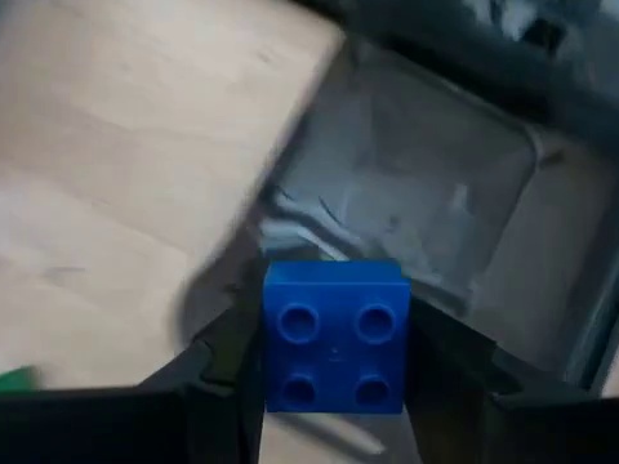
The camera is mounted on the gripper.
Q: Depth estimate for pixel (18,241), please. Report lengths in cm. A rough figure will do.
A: 23
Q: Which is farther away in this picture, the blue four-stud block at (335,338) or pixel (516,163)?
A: pixel (516,163)
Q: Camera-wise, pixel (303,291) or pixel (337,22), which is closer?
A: pixel (303,291)
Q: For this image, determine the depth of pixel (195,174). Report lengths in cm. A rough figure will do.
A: 23
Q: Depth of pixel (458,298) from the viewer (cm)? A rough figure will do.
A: 23
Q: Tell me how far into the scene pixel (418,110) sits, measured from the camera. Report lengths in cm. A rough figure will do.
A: 24
